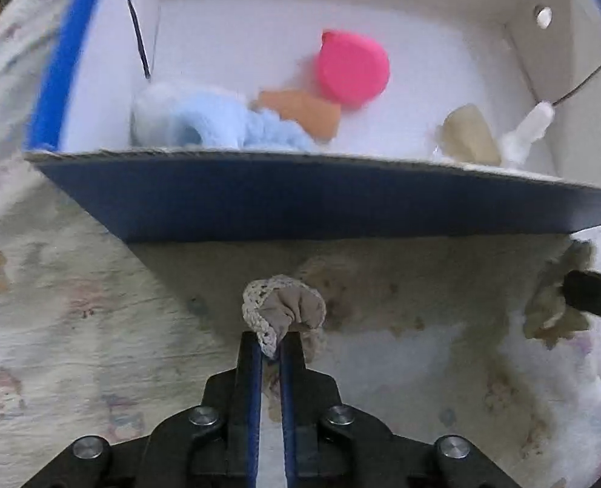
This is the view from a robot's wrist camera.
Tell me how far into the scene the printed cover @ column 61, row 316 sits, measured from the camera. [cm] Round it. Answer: 16
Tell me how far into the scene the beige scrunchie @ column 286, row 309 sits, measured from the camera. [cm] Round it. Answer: 14
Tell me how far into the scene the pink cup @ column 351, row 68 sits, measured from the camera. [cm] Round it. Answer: 20
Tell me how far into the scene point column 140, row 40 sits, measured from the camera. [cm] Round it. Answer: 18
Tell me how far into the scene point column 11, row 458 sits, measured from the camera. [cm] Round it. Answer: 12
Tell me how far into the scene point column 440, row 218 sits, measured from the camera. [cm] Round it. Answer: 17
